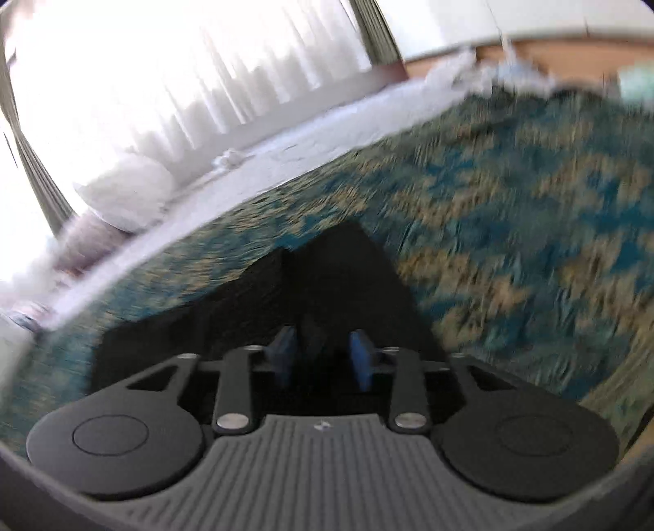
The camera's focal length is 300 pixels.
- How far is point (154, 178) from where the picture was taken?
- It's 46.9 inches away.
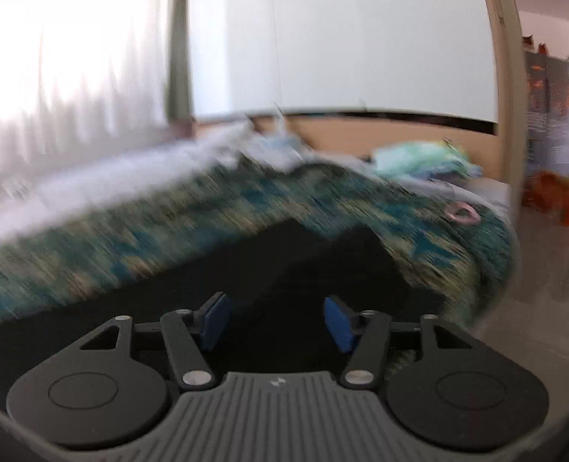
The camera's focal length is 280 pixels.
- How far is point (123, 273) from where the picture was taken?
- It's 10.2 inches away.
